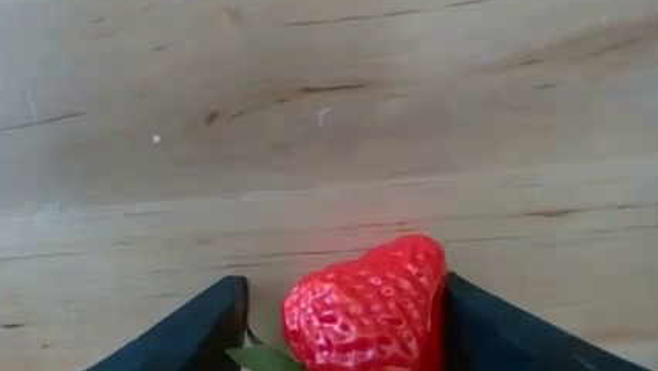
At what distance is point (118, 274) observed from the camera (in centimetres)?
9.9

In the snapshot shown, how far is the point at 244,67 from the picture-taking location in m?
0.09

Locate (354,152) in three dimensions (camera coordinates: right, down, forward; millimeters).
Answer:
(5, -6, 95)

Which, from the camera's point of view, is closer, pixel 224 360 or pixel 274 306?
pixel 224 360

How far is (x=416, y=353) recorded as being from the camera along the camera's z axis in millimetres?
84

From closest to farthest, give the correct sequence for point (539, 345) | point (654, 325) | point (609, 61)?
point (539, 345) → point (609, 61) → point (654, 325)

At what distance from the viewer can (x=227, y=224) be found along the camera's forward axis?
0.321ft

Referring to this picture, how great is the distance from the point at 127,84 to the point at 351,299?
54 millimetres

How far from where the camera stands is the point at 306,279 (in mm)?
92

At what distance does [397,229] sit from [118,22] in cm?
6.4

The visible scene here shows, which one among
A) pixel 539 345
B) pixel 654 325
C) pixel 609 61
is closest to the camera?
pixel 539 345

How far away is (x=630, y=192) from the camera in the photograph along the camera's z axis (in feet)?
0.34

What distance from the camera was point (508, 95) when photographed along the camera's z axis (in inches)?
3.73

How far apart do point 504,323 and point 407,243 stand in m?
0.02

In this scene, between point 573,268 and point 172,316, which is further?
point 573,268

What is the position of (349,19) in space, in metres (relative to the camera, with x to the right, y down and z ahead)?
(0.003, -0.028, 0.087)

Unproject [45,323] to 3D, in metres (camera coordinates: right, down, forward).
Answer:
(-0.061, 0.030, 0.101)

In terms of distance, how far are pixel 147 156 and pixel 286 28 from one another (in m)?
0.03

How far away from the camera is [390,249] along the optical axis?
0.10 meters

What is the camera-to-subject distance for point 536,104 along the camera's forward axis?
0.10 metres

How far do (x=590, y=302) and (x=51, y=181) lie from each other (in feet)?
0.38

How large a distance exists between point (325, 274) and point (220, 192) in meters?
0.03

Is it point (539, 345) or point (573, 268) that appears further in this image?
point (573, 268)
